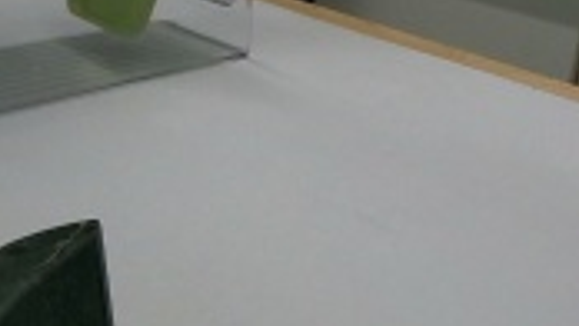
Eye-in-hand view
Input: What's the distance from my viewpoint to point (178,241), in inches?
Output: 11.2
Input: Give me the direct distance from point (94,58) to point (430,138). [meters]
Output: 0.188
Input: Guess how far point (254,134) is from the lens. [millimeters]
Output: 379
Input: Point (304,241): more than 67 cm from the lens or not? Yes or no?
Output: no
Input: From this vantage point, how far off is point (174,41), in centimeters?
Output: 45.0
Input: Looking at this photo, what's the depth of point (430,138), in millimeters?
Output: 386
